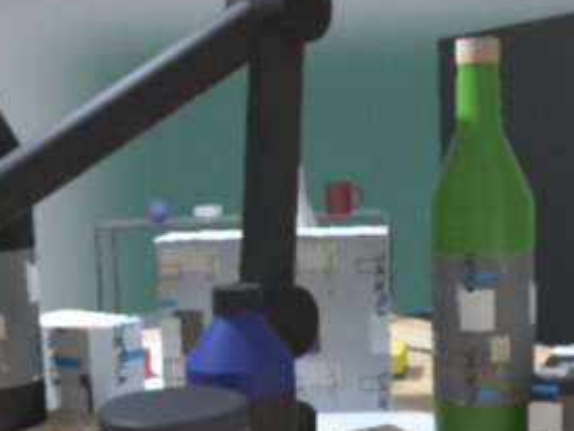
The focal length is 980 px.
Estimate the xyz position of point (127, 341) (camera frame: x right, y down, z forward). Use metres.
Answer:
(-0.148, 0.118, 0.905)

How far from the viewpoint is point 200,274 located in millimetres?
851

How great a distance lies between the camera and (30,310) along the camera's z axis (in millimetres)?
839

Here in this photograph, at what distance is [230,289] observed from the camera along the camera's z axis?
22.63 inches

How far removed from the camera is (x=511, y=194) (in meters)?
0.69

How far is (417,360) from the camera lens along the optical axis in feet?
3.45

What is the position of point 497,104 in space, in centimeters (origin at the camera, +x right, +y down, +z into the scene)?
(15.1, -7.9, 71.0)

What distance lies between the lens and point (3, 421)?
0.82 meters

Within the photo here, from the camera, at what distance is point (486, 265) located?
68.9 cm

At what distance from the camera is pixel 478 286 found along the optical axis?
691 millimetres

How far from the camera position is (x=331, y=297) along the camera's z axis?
839 mm

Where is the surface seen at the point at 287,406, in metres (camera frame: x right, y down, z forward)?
(0.000, 0.112, 0.570)
